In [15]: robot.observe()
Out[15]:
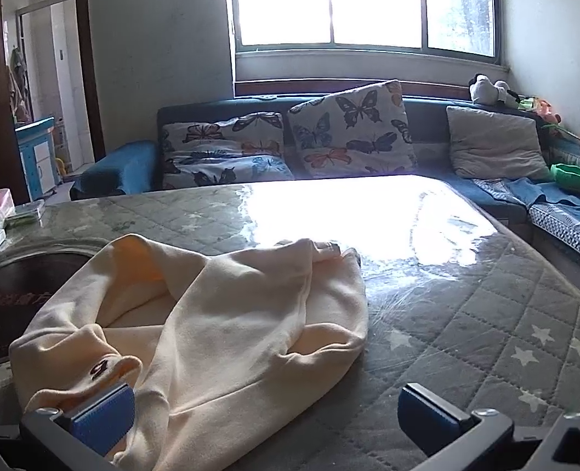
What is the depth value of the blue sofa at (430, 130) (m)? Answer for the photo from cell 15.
Somewhere near 2.13 metres.
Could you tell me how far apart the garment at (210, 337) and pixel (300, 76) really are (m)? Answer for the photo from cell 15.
I get 2.70 metres.
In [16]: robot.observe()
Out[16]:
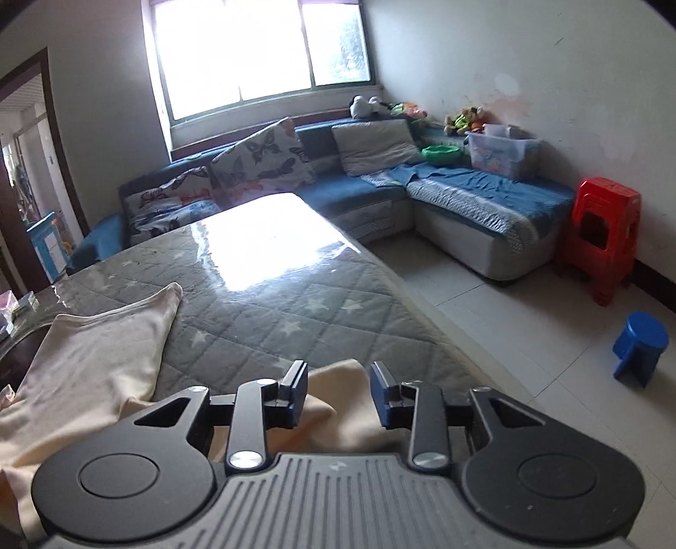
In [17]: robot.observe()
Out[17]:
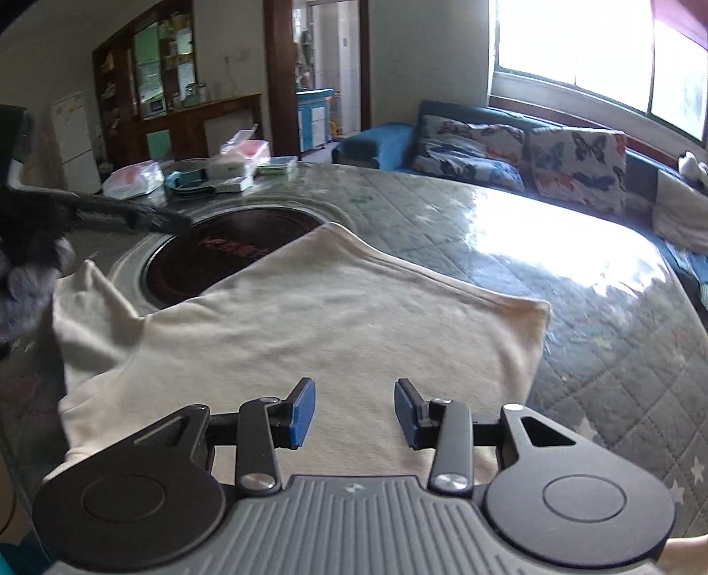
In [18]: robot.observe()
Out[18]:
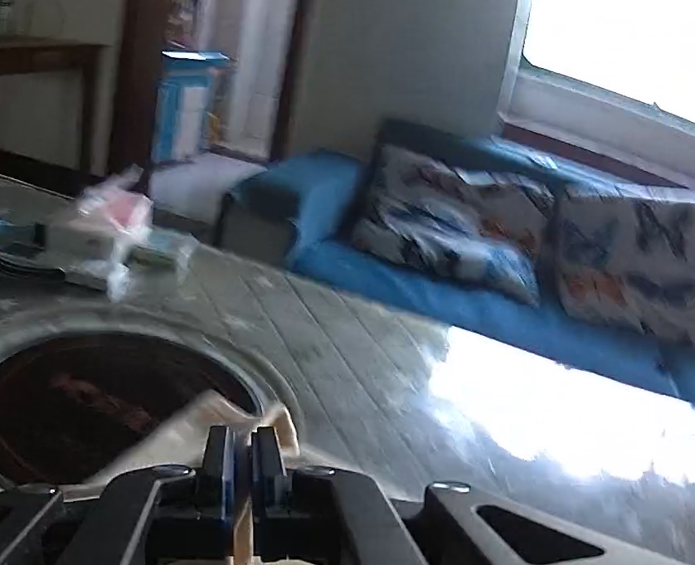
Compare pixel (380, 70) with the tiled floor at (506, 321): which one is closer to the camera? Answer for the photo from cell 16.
The tiled floor at (506, 321), it seems.
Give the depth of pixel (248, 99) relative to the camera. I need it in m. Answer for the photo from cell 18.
Roughly 4.65 metres.
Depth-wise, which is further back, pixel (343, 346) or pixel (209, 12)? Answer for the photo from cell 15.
Farther: pixel (209, 12)
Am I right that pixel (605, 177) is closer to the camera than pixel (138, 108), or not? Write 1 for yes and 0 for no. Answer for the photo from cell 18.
1
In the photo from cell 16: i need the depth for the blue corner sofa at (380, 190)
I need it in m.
1.69 metres or so.
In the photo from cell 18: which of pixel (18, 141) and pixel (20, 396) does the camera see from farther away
Pixel (18, 141), by depth.
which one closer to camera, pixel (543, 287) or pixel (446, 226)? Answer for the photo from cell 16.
Pretty sure it's pixel (543, 287).
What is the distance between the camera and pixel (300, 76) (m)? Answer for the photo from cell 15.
I'd say 2.69 metres.
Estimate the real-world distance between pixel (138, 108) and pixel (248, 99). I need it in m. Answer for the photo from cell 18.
They're about 2.13 metres apart.
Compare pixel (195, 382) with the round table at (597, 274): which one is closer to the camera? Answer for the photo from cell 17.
Pretty sure it's pixel (195, 382).
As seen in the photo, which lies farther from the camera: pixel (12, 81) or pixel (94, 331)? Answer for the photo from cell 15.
Pixel (12, 81) is more distant.
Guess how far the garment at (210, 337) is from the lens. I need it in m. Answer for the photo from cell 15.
About 0.27 metres from the camera.
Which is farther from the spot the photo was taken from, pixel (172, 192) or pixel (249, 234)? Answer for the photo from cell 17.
That would be pixel (172, 192).
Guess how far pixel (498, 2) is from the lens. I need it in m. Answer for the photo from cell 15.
2.58 metres, roughly.
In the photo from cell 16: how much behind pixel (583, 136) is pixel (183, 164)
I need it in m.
Pixel (183, 164) is 0.65 metres farther back.
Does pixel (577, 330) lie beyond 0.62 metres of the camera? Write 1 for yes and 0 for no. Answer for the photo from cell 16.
1
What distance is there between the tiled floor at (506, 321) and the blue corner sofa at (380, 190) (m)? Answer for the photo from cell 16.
It comes to 0.98 metres.
